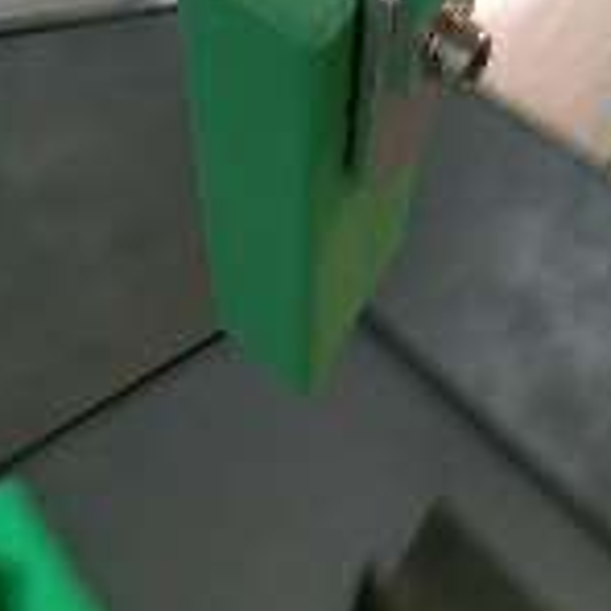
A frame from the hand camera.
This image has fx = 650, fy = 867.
Which is closer to the camera if you compare the point at x=63, y=55 and the point at x=18, y=542? Answer in a sentence.
Answer:
The point at x=18, y=542 is closer to the camera.
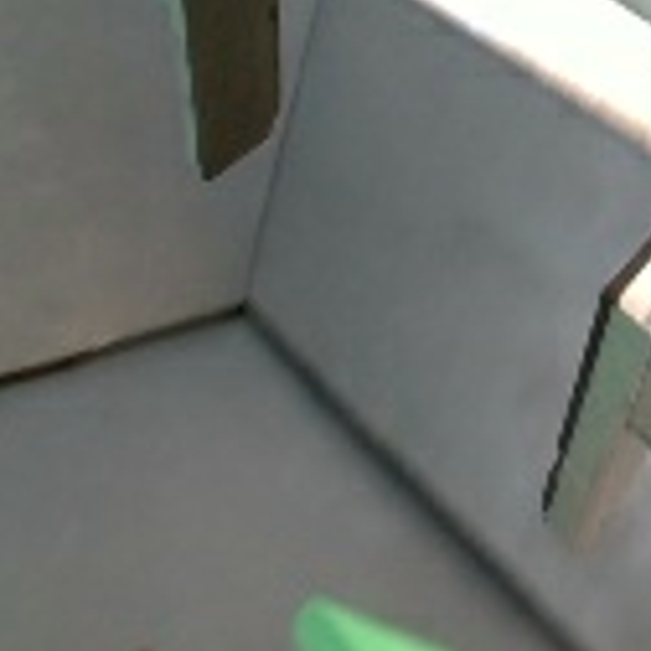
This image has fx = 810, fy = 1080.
Which is closer to the camera if you compare the point at x=591, y=638 and the point at x=235, y=260? Answer in a sentence.
Answer:
The point at x=591, y=638 is closer to the camera.
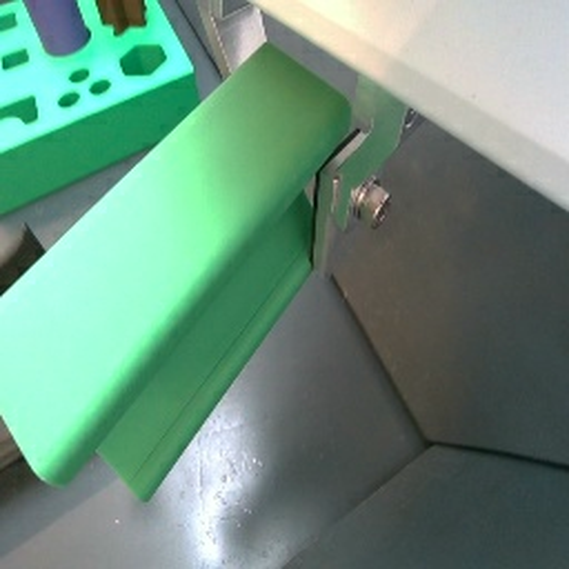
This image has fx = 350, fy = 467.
Which is closer to the camera if you compare the point at x=23, y=534 and the point at x=256, y=138? Answer in a sentence.
Answer:
The point at x=256, y=138 is closer to the camera.
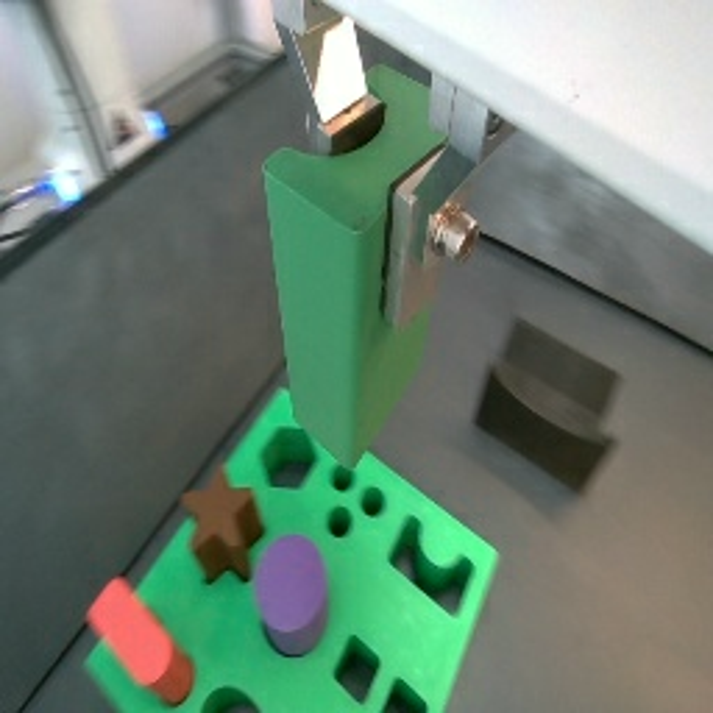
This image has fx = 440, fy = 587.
Which is closer to the camera if you compare the point at x=424, y=235 and the point at x=502, y=207? Answer in a sentence.
Answer:
The point at x=424, y=235 is closer to the camera.
